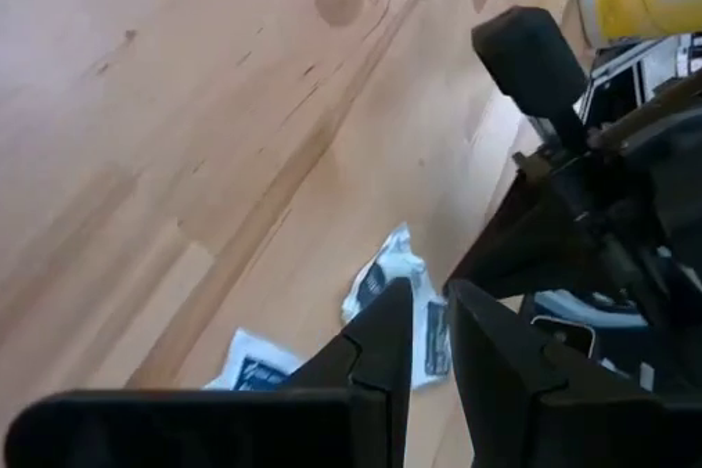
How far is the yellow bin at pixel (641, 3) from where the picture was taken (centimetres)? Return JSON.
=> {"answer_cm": 40.3}
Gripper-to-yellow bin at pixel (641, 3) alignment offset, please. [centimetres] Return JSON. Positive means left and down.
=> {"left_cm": -21.9, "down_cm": -10.5}
